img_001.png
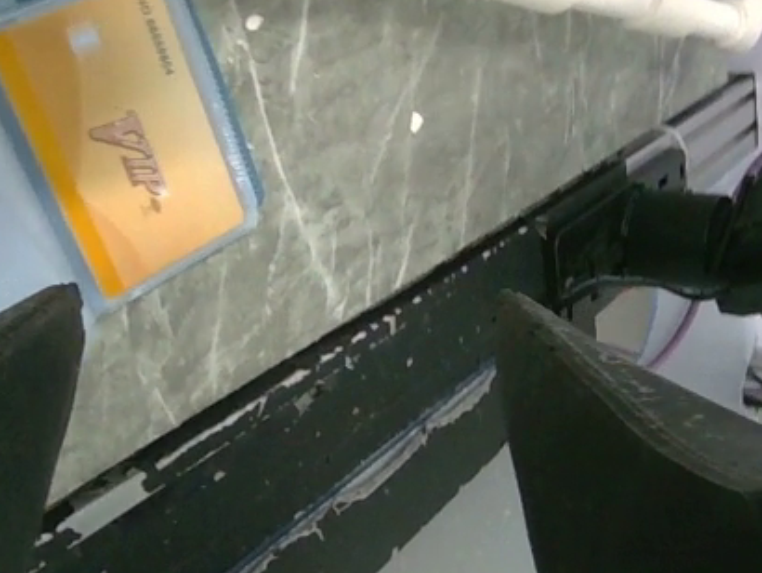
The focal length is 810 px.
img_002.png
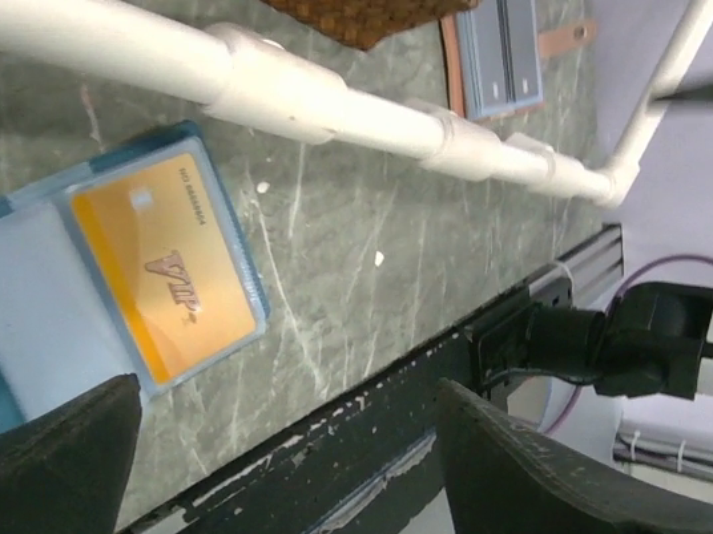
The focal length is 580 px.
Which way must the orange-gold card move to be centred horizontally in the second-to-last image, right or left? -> right
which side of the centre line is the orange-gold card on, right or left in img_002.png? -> left
